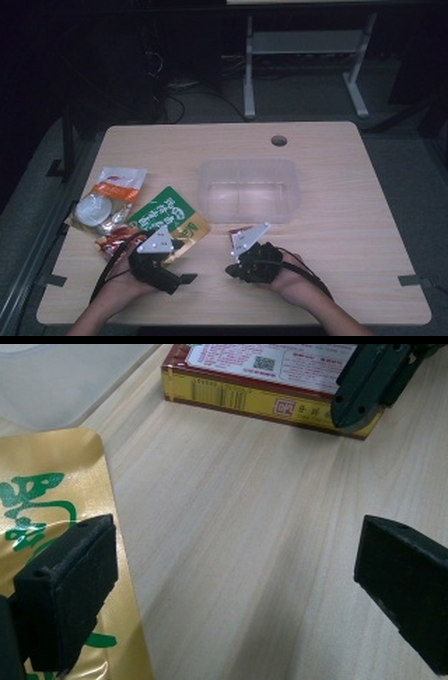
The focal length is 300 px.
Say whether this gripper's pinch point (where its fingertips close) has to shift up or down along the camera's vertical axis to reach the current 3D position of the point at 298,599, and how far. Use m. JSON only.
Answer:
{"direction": "down", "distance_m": 0.030}

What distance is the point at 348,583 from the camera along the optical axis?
0.133m

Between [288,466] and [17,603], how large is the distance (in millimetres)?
136

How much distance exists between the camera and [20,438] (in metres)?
0.145

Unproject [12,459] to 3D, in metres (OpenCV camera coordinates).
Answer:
(-0.102, -0.025, 0.139)

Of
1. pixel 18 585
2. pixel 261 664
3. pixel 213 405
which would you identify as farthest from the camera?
pixel 213 405

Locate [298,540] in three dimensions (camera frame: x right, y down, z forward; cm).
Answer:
(3.4, 1.3, 14.2)

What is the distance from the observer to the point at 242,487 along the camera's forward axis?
0.154m

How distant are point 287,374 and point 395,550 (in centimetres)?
11.9

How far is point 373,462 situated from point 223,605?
0.115 m

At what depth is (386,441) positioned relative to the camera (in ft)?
0.587

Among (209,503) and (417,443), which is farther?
(417,443)

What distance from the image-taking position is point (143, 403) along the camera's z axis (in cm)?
17.9

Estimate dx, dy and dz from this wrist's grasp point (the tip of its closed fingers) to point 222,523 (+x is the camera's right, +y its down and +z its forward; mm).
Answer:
(-6, -1, 30)

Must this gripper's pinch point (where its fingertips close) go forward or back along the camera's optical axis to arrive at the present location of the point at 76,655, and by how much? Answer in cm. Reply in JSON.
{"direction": "back", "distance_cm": 4.5}

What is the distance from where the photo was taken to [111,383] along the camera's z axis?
0.174 metres

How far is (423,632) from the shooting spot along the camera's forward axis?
0.072 meters

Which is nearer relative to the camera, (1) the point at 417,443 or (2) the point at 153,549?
(2) the point at 153,549

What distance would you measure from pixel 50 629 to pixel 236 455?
12.5cm

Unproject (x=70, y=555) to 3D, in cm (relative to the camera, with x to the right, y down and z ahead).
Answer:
(-3.5, 1.0, 6.7)

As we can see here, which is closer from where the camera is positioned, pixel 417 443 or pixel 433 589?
pixel 433 589

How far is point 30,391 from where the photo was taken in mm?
130

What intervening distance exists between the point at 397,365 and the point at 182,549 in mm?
118

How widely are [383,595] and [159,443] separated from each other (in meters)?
0.128

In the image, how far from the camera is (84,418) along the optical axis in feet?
0.548

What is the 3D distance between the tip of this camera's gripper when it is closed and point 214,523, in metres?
0.031

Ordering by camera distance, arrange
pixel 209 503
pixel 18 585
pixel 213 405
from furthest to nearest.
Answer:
1. pixel 213 405
2. pixel 209 503
3. pixel 18 585
